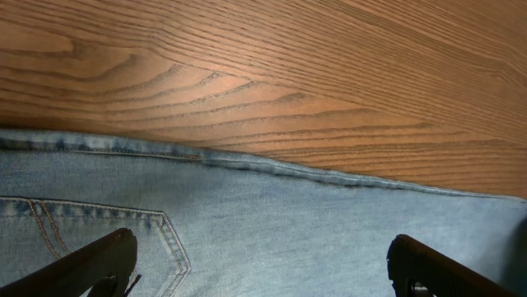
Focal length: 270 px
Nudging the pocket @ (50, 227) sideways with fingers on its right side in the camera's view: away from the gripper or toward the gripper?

Away from the gripper

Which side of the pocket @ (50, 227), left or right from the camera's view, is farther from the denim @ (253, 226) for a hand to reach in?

Left

